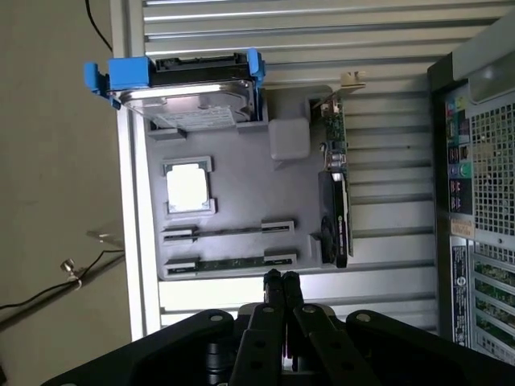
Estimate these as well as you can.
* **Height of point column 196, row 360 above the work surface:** 275mm.
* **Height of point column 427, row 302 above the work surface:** 0mm.
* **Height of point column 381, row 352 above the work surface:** 273mm.
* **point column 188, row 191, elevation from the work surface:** 24mm.
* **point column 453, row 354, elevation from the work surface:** 286mm.
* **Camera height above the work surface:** 368mm.
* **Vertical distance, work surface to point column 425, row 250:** 0mm.
